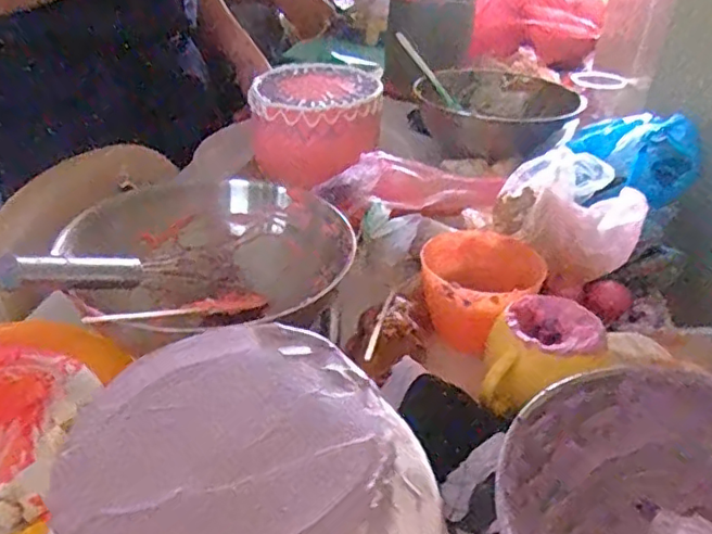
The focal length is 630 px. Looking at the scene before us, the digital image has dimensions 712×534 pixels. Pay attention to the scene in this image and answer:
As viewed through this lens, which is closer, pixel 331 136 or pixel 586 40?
pixel 331 136

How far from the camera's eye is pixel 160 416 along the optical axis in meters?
0.29

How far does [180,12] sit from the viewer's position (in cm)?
91.7

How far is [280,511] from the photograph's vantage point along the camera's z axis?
253mm

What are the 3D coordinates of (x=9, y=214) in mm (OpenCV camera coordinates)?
(-379, -58, 683)

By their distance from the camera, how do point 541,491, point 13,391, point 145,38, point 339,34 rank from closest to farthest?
point 541,491 → point 13,391 → point 145,38 → point 339,34

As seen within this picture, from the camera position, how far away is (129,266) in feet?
1.64

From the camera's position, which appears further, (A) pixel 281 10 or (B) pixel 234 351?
(A) pixel 281 10

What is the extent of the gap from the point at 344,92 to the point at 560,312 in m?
0.43

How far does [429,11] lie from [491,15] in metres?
0.56

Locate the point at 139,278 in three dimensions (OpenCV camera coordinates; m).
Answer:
(-0.177, 0.009, 0.513)

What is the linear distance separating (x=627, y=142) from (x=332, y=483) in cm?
63.8

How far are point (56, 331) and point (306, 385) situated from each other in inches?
12.33

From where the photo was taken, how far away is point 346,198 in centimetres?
66.0

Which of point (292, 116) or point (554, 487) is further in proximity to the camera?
point (292, 116)

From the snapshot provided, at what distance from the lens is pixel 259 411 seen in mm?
290

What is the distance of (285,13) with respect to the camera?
1.48m

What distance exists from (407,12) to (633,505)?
967 mm

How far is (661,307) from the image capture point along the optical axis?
24.46 inches

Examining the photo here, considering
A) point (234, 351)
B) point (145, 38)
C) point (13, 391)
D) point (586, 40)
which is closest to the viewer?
point (234, 351)

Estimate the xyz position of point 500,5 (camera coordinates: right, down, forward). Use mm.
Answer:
(370, -668, 1636)

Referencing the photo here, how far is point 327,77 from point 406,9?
36.3cm

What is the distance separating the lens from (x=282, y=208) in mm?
596
